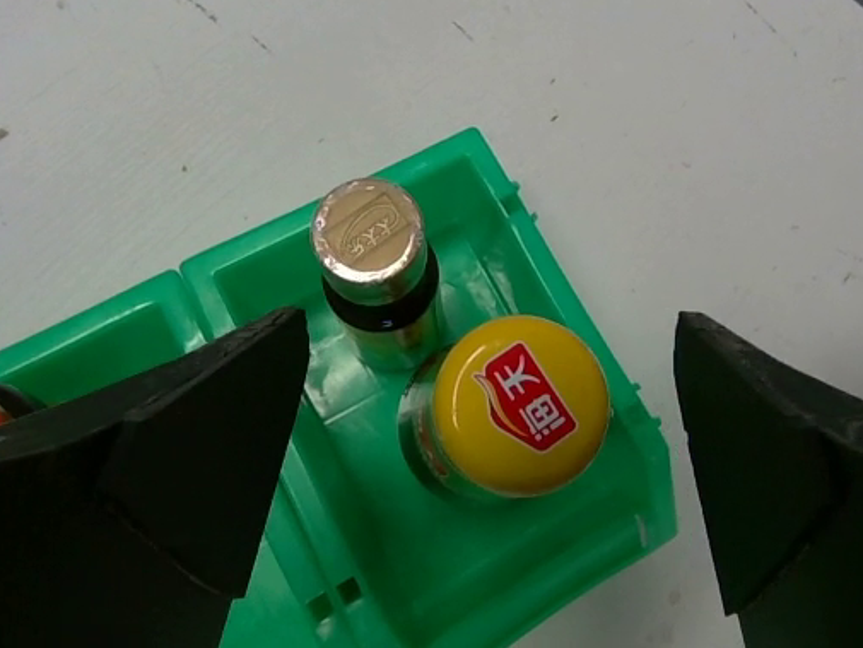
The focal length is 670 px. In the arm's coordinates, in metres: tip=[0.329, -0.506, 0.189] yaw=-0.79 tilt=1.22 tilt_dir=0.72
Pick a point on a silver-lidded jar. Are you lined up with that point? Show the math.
Silver-lidded jar: at (375, 253)
Where the gripper would land if lowered vertically: (487, 323)
Error right in the image ≈ -0.026 m
Error up in the image ≈ 0.019 m
Image right, in the arm's axes = (cos(yaw), sin(yaw)) = (cos(-0.79), sin(-0.79)) = (0.704, -0.710)
Image up, in the arm's axes = (-sin(yaw), cos(yaw)) = (0.710, 0.704)
Move = error right × image right + error up × image up = -0.026 × (0.704, -0.710) + 0.019 × (0.710, 0.704) = (-0.005, 0.032) m
Goal = tip + move = (0.329, -0.506) + (-0.005, 0.032) = (0.324, -0.474) m
Length of the move = √((-0.005)² + 0.032²) = 0.032 m
Lined up (within 0.02 m)? 0.032 ≥ 0.02, so no
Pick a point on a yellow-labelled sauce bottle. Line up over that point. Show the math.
Yellow-labelled sauce bottle: at (503, 416)
Where the gripper would land if lowered vertically: (487, 323)
Error right in the image ≈ 0.001 m
Error up in the image ≈ -0.022 m
Image right, in the arm's axes = (cos(yaw), sin(yaw)) = (cos(-0.79), sin(-0.79)) = (0.704, -0.710)
Image up, in the arm's axes = (-sin(yaw), cos(yaw)) = (0.710, 0.704)
Move = error right × image right + error up × image up = 0.001 × (0.704, -0.710) + (-0.022) × (0.710, 0.704) = (-0.015, -0.016) m
Goal = tip + move = (0.329, -0.506) + (-0.015, -0.016) = (0.314, -0.522) m
Length of the move = √((-0.015)² + (-0.016)²) = 0.022 m
Lined up before moving (within 0.02 m)? 0.022 ≥ 0.02, so no
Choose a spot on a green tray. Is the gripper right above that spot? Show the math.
Green tray: at (446, 592)
Where the gripper would land if lowered vertically: (487, 323)
Error right in the image ≈ 0.002 m
Error up in the image ≈ -0.078 m
Image right, in the arm's axes = (cos(yaw), sin(yaw)) = (cos(-0.79), sin(-0.79)) = (0.704, -0.710)
Image up, in the arm's axes = (-sin(yaw), cos(yaw)) = (0.710, 0.704)
Move = error right × image right + error up × image up = 0.002 × (0.704, -0.710) + (-0.078) × (0.710, 0.704) = (-0.054, -0.056) m
Goal = tip + move = (0.329, -0.506) + (-0.054, -0.056) = (0.275, -0.562) m
Length of the move = √((-0.054)² + (-0.056)²) = 0.078 m
Lined up (within 0.02 m)? 0.078 ≥ 0.02, so no
